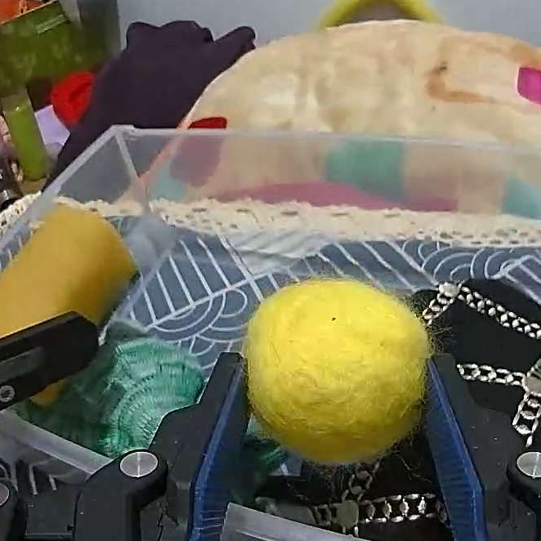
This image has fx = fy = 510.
1. How far does the yellow sponge at 75,263 sit from the box at 284,208? I need it in mm. A rough figure will do. Tell me briefly.
Roughly 127 millimeters.
2. For the yellow pompom at 334,352 and the yellow sponge at 75,263, whose distance to the camera is larger? Answer in a sentence.
My answer is the yellow sponge.
3. Ignore everything else; how wide is the yellow pompom at 334,352? I need it in mm. A rough figure will do. Tell me briefly.
Close to 40 millimeters.
